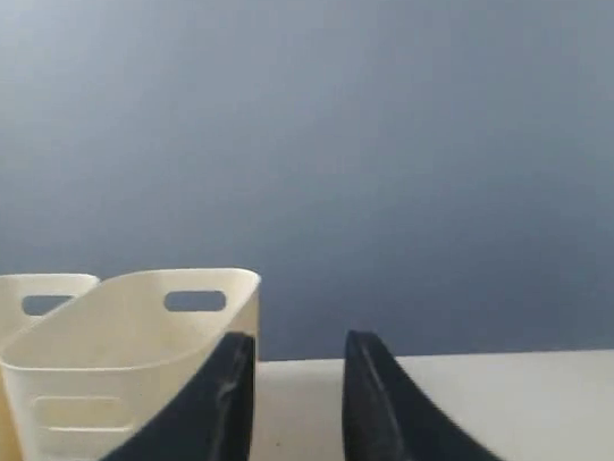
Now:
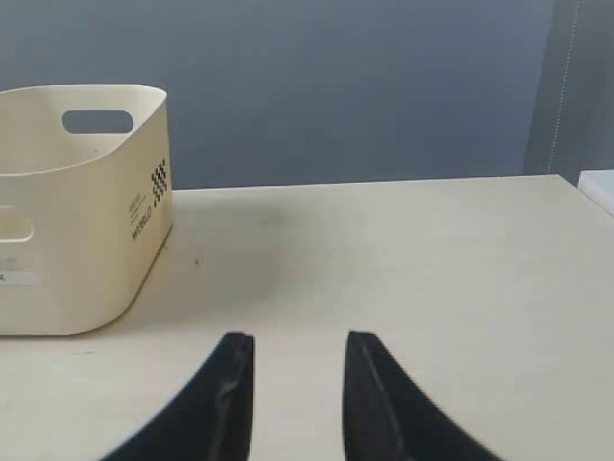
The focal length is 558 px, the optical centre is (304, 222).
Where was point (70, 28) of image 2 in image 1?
[176, 212]
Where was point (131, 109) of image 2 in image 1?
[226, 290]
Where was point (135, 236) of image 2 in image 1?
hidden
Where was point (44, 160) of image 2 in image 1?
[145, 338]
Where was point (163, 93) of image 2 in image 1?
[257, 277]
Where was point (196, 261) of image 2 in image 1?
[280, 447]
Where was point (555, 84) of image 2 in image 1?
out of view
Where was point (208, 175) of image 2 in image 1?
[291, 343]
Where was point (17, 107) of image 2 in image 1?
[127, 290]
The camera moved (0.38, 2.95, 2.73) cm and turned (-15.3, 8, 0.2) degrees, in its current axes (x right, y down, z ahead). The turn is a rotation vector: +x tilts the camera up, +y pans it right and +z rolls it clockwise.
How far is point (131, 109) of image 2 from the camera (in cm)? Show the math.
In image 1: (226, 290)
Lens distortion: small
With the camera's turn undone = (226, 290) rotated by (15.3, -8, -0.2) degrees = (144, 140)
Disparity in y = 140 - 109 = 31 px
Pixels from centre = 140 - 222 = -82 px
Depth = (focal length × move down - pixels from centre × move ahead) / disparity = (558 × 2.95 - (-82) × 2.73) / 31 = (1646.1 - (-223.86)) / 31 = 1869.96 / 31 = 60.3 cm
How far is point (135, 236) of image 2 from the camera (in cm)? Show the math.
In image 1: hidden, so can't triangulate
Depth ≈ 48.7 cm
